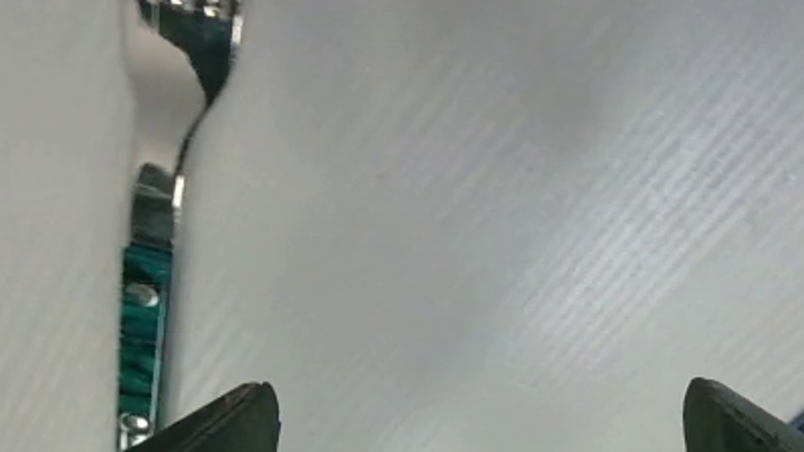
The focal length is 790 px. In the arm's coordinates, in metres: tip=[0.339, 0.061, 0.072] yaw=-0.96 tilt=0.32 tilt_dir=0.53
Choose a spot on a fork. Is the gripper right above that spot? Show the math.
Fork: pixel (154, 99)
Going straight down, the gripper lands at: (473, 257)
Error right in the image ≈ -0.070 m
Error up in the image ≈ 0.043 m
Image right, in the arm's axes = (cos(yaw), sin(yaw)) = (cos(-0.96), sin(-0.96)) = (0.574, -0.819)
Image up, in the arm's axes = (-sin(yaw), cos(yaw)) = (0.819, 0.574)
Move = error right × image right + error up × image up = -0.070 × (0.574, -0.819) + 0.043 × (0.819, 0.574) = (-0.005, 0.082) m
Goal = tip + move = (0.339, 0.061) + (-0.005, 0.082) = (0.334, 0.143) m
Length of the move = √((-0.005)² + 0.082²) = 0.082 m
Lined up (within 0.02 m)? 0.082 ≥ 0.02, so no
